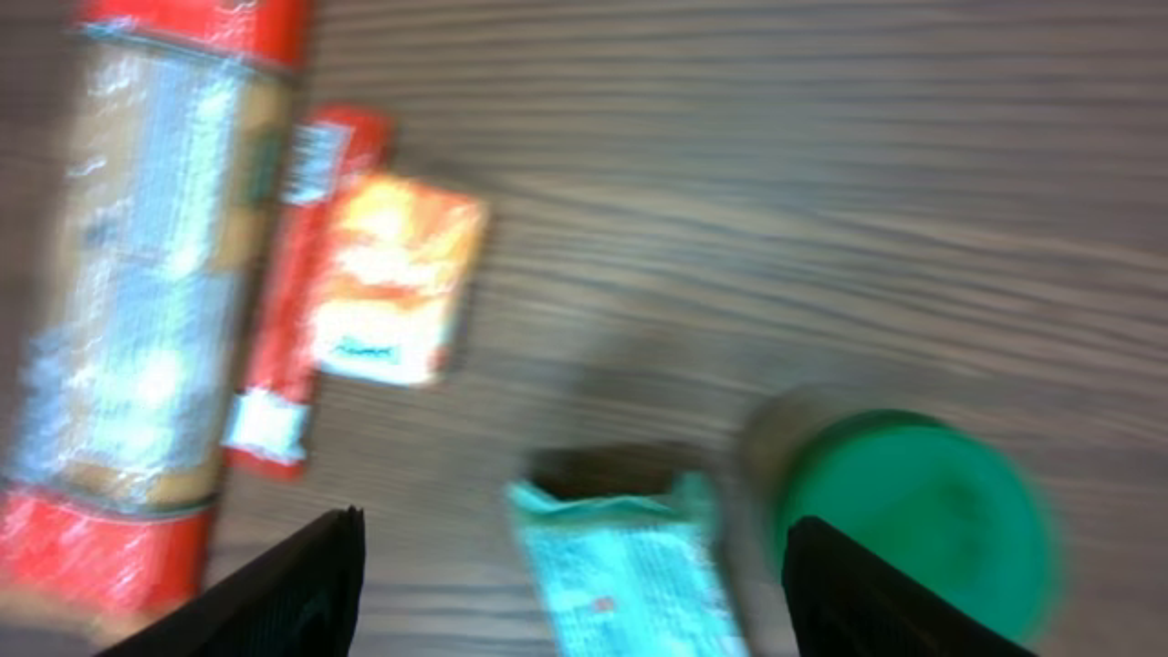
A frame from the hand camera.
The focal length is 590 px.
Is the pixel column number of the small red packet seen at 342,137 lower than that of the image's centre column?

yes

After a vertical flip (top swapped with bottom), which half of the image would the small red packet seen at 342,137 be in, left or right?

left

